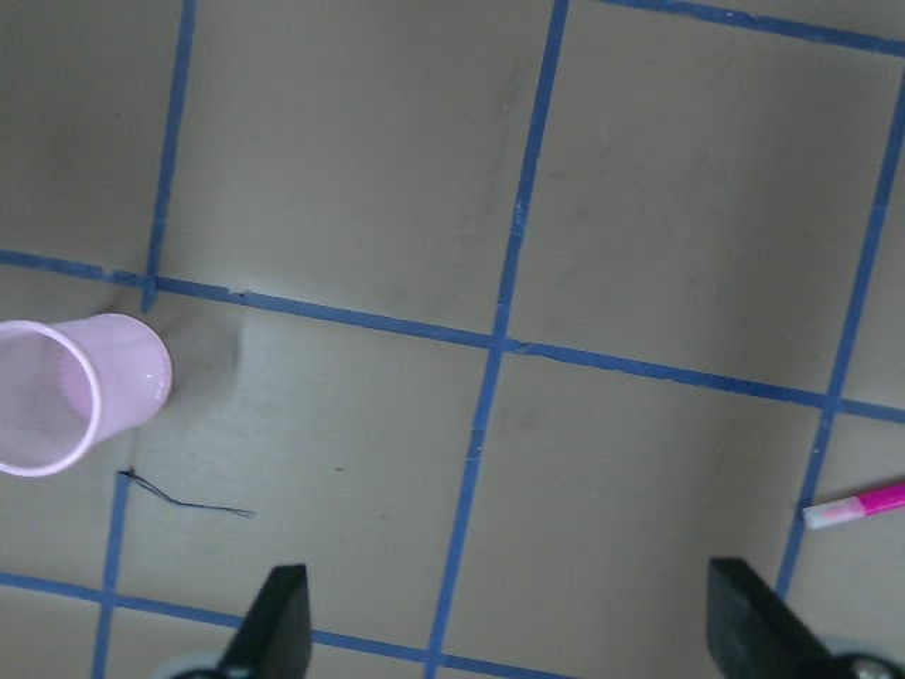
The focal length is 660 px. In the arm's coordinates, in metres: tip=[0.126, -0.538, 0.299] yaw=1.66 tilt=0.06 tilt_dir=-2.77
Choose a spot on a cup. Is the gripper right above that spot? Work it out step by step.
Cup: pixel (54, 406)
Where the gripper would land: (481, 398)
Gap right in the picture ≈ -0.290 m
Gap up in the picture ≈ 0.005 m
Picture right, in the arm's axes = (cos(yaw), sin(yaw)) = (cos(1.66), sin(1.66)) = (-0.089, 0.996)
Picture up, in the arm's axes = (-sin(yaw), cos(yaw)) = (-0.996, -0.089)
Move = gap right × picture right + gap up × picture up = -0.290 × (-0.089, 0.996) + 0.005 × (-0.996, -0.089) = (0.021, -0.289) m
New position = tip + move = (0.126, -0.538) + (0.021, -0.289) = (0.147, -0.827) m
Distance to move = √(0.021² + (-0.289)²) = 0.290 m
Lined up (within 0.02 m)? 0.290 ≥ 0.02, so no
